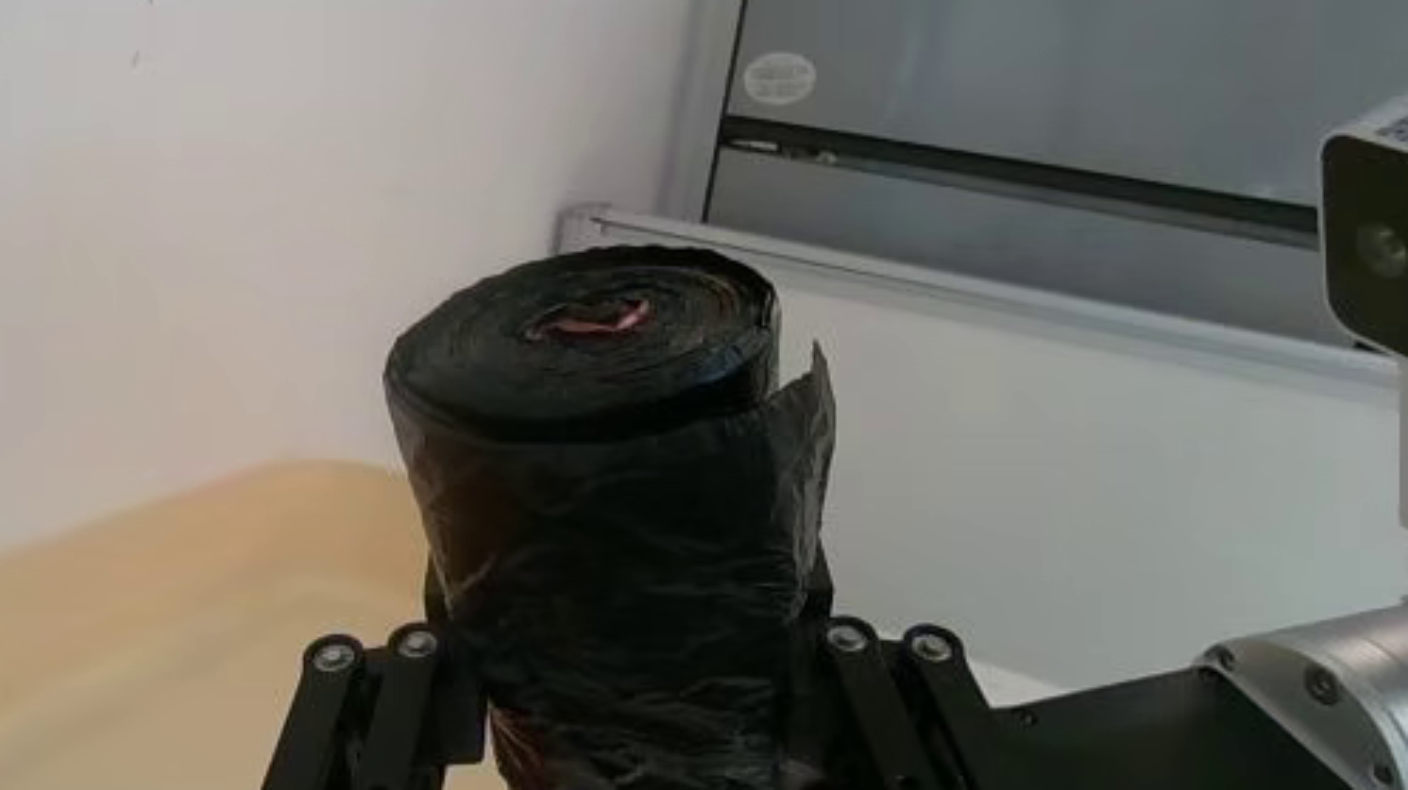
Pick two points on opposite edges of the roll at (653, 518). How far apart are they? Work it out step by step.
Real size ≈ 5.5 cm
Edge pixels: (424, 524), (820, 515)
Apparent size = √((820 - 424)² + (524 - 515)²) = 396 px
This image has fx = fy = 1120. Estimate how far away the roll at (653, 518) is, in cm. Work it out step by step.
Distance = focal length · real size / apparent size = 1120 · 5.5 / 396 = 15.6 cm
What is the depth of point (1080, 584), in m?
0.775
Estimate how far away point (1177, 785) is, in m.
0.200
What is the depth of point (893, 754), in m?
0.146
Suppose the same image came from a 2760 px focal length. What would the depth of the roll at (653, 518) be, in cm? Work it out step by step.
Distance = focal length · real size / apparent size = 2760 · 5.5 / 396 = 38.3 cm
